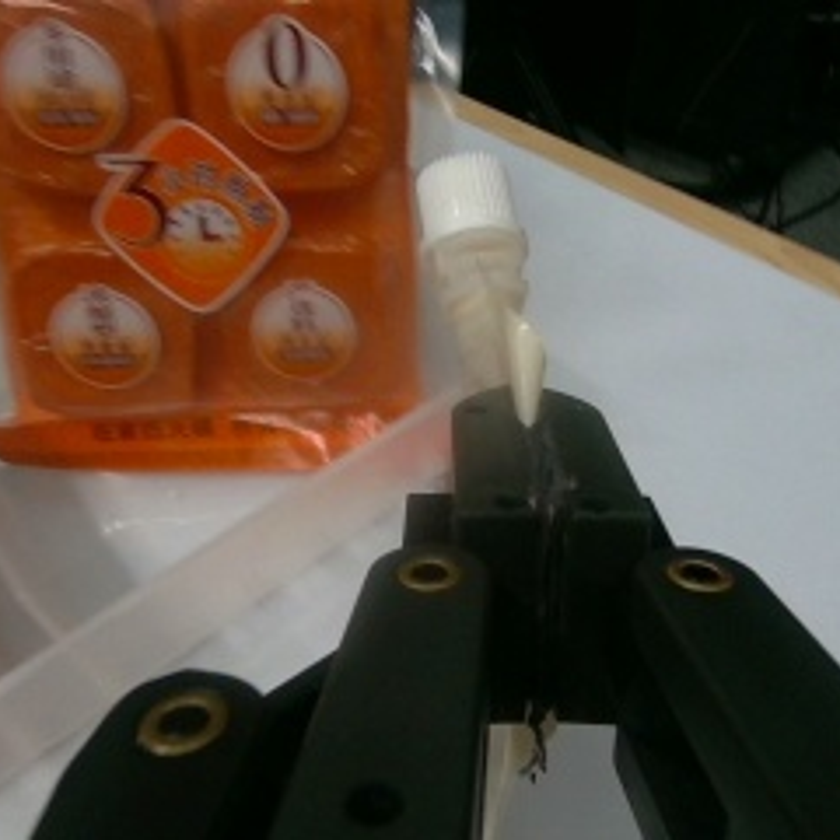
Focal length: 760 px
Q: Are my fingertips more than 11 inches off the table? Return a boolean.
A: False
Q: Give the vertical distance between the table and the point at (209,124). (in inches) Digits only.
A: 4.7
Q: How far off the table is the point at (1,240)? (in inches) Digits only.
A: 3.6
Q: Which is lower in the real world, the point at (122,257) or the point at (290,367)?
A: point at (290,367)
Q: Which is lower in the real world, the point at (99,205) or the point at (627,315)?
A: point at (627,315)
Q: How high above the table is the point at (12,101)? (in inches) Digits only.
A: 5.2
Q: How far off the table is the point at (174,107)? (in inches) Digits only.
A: 4.9
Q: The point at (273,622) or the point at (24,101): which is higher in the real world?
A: point at (24,101)
